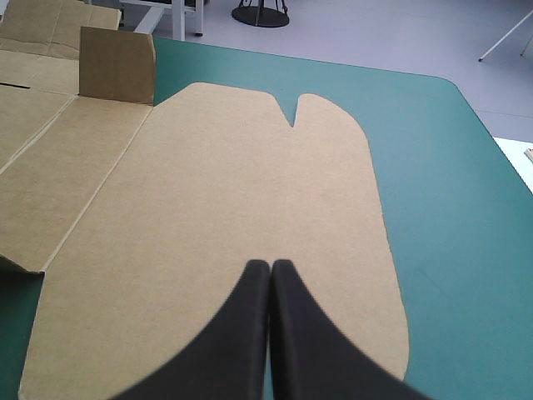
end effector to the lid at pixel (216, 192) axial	0.281 meters
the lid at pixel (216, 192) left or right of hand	left
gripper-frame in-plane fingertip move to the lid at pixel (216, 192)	left: 0.051 meters, then down: 0.085 meters
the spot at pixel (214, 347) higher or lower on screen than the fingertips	lower
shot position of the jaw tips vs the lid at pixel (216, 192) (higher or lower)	lower
